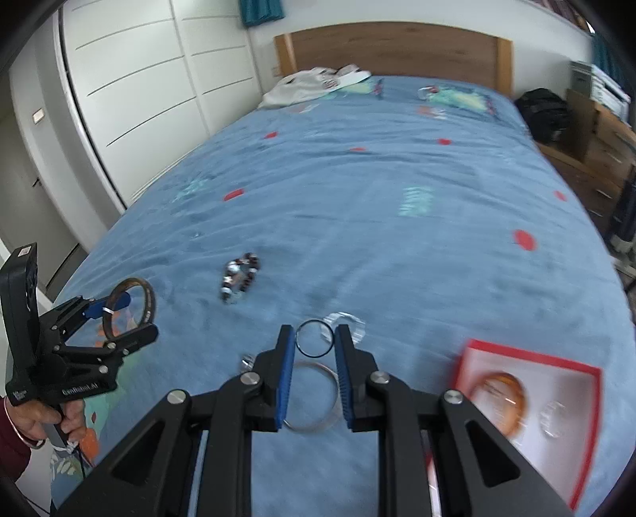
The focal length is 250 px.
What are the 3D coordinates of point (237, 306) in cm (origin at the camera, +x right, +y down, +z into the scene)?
(-9.6, 4.8, 29.0)

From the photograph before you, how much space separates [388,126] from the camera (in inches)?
24.90

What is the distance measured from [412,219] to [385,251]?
0.08 metres

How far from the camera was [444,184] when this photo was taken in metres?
0.40

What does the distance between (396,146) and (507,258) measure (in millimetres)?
393

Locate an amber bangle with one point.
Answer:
(503, 401)

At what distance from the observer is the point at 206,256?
1.178 feet

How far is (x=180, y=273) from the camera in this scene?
344 mm

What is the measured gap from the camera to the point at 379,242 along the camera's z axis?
1.051 feet

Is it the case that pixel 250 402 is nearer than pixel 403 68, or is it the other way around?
pixel 250 402

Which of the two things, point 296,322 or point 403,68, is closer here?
point 296,322

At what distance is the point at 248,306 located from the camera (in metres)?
0.29

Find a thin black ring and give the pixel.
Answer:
(314, 339)

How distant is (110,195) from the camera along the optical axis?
80.2 centimetres

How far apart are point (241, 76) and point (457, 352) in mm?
1985

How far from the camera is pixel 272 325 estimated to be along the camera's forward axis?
0.872ft

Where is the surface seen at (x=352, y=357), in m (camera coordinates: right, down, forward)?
(0.016, 0.037, 0.095)

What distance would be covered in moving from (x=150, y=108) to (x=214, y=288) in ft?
4.01

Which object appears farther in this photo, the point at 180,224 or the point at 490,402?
the point at 180,224
